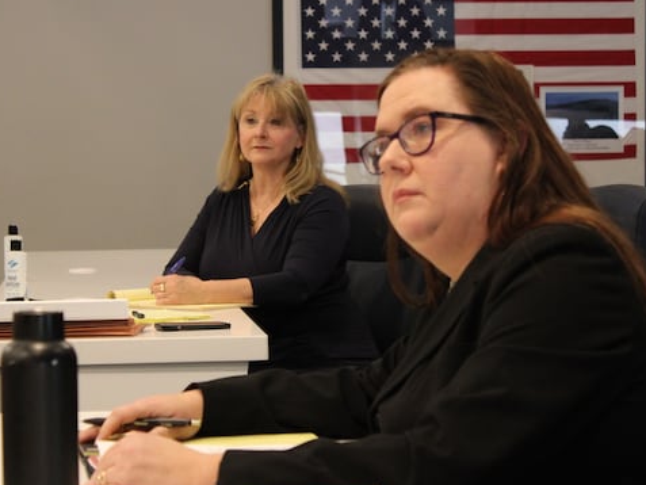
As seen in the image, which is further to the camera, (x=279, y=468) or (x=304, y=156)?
(x=304, y=156)

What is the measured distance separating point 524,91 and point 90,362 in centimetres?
131

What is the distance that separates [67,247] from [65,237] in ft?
0.14

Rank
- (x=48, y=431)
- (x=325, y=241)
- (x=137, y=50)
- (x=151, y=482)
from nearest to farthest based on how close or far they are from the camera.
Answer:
(x=48, y=431) < (x=151, y=482) < (x=325, y=241) < (x=137, y=50)

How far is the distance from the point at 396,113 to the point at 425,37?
399 cm

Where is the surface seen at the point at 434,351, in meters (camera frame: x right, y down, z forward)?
(0.15, 0.14, 1.52)

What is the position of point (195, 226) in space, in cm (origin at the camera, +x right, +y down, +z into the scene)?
(-41, -5, 369)

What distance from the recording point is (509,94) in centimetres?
152

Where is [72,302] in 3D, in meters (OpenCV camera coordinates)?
(-0.55, 0.13, 2.53)

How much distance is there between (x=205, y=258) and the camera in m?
3.61

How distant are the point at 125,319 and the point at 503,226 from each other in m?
1.28

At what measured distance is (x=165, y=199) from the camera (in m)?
5.26

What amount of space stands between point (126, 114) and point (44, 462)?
4.32m

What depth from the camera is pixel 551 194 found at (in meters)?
1.50

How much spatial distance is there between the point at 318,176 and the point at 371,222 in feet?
0.77

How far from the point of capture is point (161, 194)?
17.2 feet

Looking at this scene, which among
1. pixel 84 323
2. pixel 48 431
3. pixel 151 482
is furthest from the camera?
pixel 84 323

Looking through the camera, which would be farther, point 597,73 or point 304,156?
point 597,73

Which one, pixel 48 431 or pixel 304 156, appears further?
pixel 304 156

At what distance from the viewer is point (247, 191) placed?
3665mm

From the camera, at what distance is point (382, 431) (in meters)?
1.58

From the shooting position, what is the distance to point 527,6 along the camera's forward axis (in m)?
5.46

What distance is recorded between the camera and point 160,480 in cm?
127
